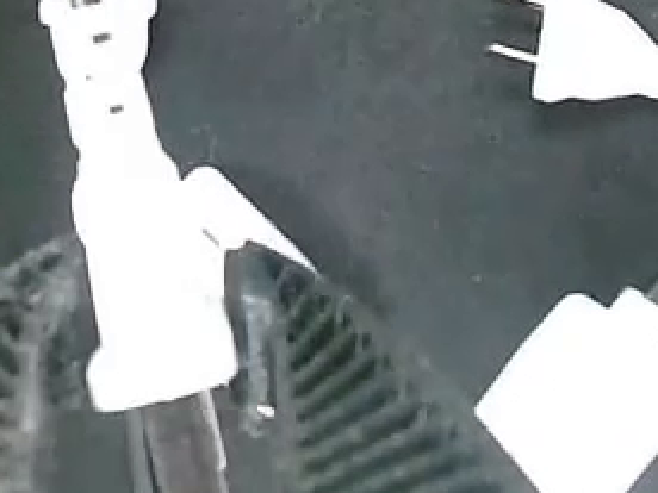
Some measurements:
Could you estimate how far the surface at [301, 210] is from the camera in centimetres?
=> 24.1
Can you tell how far the surface at [137, 491] is from the camera in centimetres?
=> 25.4
How far from the camera would you say the surface at [628, 341] is in centimetres?
=> 24.0
Compute the depth of the surface at [303, 48] in camera coordinates. Answer in centimetres.
=> 23.0
